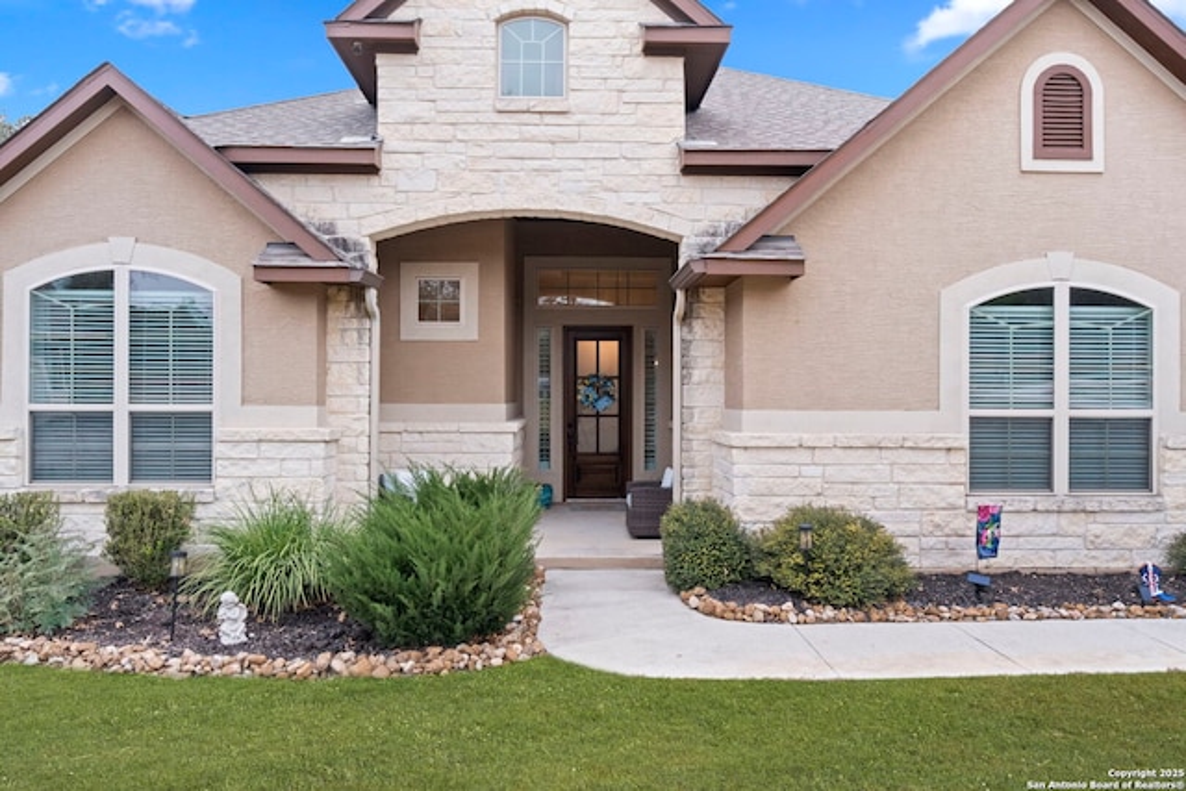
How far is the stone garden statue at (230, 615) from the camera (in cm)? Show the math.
Endpoints: (231, 590), (231, 646)
True size ~ 41.0 cm
Size in the image = 646 - 590 = 56 px
Focal length ~ 830 px
Distance = focal length * true size / size in the image = 830 * 41.0 / 56 = 607.7 cm
